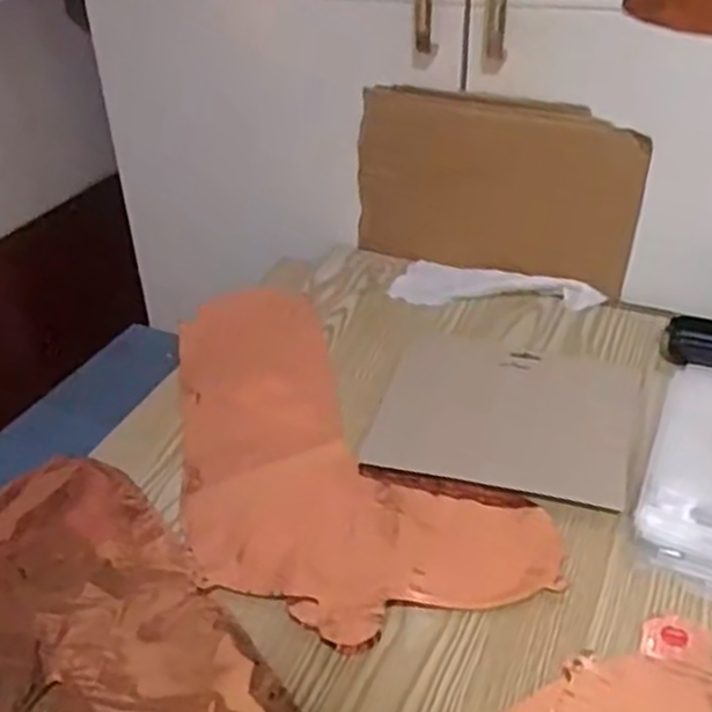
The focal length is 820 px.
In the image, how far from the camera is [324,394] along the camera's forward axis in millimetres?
723

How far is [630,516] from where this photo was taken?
1.938ft

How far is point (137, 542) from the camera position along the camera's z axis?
57.8cm

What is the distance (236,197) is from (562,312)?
0.643 meters

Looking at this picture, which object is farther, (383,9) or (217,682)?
(383,9)

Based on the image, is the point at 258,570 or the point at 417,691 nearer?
the point at 417,691

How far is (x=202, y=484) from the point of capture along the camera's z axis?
631 millimetres

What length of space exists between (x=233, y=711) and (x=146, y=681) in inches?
2.34

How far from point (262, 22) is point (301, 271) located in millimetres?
528

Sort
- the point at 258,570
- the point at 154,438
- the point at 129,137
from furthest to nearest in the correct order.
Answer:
1. the point at 129,137
2. the point at 154,438
3. the point at 258,570

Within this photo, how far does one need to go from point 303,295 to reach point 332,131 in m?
0.580

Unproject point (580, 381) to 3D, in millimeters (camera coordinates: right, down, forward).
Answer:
(191, 22, 722)

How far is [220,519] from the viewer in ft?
1.966

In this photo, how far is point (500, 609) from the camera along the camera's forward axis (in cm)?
52.9

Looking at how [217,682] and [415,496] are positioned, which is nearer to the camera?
[217,682]

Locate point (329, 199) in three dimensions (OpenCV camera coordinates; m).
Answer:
(-0.047, -0.262, 1.394)

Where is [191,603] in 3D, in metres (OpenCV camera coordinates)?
(-0.109, 0.164, 0.533)

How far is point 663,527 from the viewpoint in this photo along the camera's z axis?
1.908ft

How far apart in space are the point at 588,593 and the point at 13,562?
0.396 m

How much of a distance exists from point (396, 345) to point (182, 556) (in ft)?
0.994

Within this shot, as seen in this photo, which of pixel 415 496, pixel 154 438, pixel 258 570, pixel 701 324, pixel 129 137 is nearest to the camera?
pixel 258 570

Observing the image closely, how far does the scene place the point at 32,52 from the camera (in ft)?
3.617

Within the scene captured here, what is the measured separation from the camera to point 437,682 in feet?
1.598
